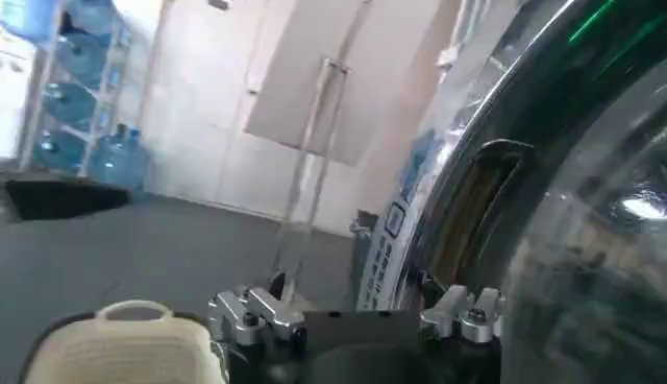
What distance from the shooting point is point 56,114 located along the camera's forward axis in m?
2.205

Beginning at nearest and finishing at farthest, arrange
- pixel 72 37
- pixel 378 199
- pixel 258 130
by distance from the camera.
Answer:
pixel 258 130
pixel 72 37
pixel 378 199

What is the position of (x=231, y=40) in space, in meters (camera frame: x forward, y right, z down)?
(2.759, -0.850, -1.276)

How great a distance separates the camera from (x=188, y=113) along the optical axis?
275.8cm

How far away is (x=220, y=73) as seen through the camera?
2.787m

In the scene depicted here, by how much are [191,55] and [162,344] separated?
260.8 cm

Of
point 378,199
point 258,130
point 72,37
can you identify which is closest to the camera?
point 258,130

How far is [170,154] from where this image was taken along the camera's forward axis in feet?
9.073

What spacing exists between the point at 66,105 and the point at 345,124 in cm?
199.4

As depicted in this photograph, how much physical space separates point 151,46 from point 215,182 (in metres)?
1.142

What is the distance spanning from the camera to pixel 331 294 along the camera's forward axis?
168.7cm

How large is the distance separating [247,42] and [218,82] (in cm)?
41.5

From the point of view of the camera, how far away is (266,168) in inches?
120.81

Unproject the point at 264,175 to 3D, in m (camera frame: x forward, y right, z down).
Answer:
(3.072, -0.647, -0.189)

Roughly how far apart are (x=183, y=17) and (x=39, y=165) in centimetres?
147.2

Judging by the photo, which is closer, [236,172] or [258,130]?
[258,130]

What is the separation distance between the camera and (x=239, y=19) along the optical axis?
2741 millimetres

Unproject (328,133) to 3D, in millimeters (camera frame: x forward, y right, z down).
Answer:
(1449, -30, -271)

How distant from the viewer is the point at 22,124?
2.144 metres

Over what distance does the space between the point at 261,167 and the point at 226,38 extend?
1.091 meters

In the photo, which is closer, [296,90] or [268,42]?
[296,90]

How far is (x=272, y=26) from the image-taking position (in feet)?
9.307

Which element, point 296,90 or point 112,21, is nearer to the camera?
point 296,90
